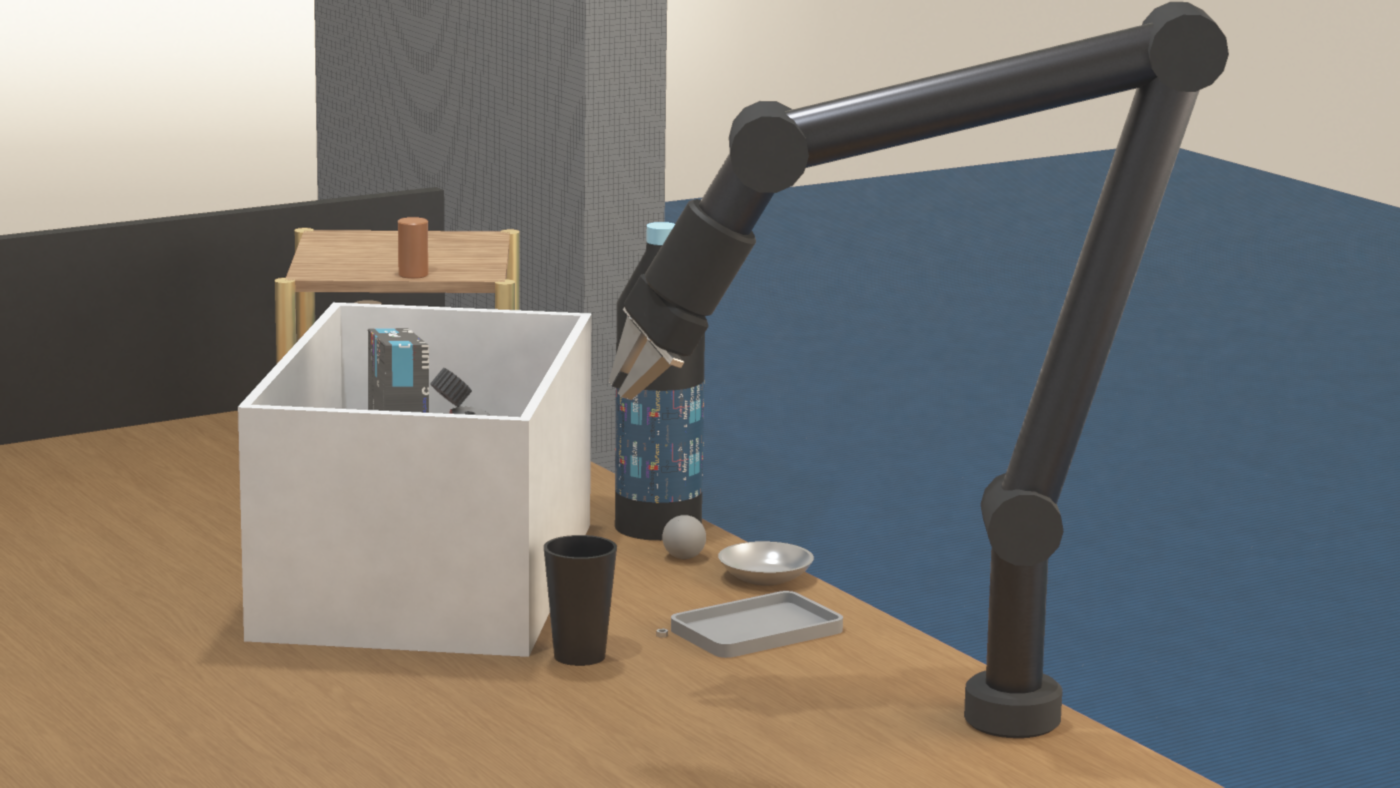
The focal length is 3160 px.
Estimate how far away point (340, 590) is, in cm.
282.4
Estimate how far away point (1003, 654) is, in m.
2.65
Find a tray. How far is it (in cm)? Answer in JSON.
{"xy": [756, 624], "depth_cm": 290.2}
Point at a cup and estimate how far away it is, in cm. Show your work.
Position in the image: (580, 596)
Opposite edges: (580, 535), (580, 665)
Apparent size = 665 - 535 = 130 px
True size ~ 11.7 cm
Distance = focal length * true size / apparent size = 3160 * 11.7 / 130 = 284.4 cm
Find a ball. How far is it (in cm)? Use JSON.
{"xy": [684, 537], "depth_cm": 306.3}
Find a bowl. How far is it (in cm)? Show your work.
Position in the image: (765, 562)
Opposite edges: (722, 564), (810, 564)
Apparent size = 810 - 722 = 88 px
True size ~ 8.5 cm
Distance = focal length * true size / apparent size = 3160 * 8.5 / 88 = 305.2 cm
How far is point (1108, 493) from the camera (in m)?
5.96
